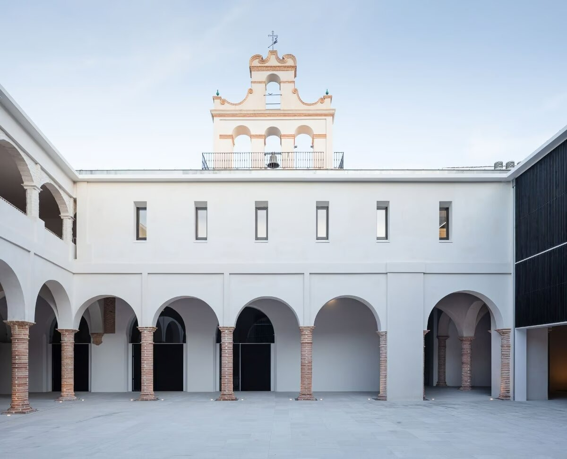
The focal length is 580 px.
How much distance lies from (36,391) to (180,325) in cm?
626

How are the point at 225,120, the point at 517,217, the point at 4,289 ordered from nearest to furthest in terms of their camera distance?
the point at 4,289, the point at 517,217, the point at 225,120

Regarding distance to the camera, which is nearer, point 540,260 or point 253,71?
point 540,260

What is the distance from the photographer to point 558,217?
1681 centimetres

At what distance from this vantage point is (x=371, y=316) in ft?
75.4

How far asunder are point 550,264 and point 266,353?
11.1 m

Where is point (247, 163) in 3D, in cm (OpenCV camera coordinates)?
(-148, -272, 2377)

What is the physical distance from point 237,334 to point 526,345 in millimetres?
10670

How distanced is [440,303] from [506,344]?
11.6 feet

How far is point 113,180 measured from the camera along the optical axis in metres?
20.4

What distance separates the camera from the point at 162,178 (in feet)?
66.5

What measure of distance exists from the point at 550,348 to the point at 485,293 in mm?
7999

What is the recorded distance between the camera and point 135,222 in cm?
2059

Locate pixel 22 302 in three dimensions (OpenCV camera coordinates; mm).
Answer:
(-7245, 2036, 16094)

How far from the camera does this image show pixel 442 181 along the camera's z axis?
2042 centimetres

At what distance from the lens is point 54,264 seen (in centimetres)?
1836

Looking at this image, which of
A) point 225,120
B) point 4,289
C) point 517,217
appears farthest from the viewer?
point 225,120

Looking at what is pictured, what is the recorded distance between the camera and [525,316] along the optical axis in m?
19.0

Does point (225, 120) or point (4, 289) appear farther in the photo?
point (225, 120)

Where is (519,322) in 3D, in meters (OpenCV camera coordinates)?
(7.94, 3.13, 19.48)

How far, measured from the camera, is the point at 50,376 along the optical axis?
76.3 feet

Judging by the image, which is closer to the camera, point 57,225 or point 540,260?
point 540,260

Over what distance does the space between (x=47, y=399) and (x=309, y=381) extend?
353 inches
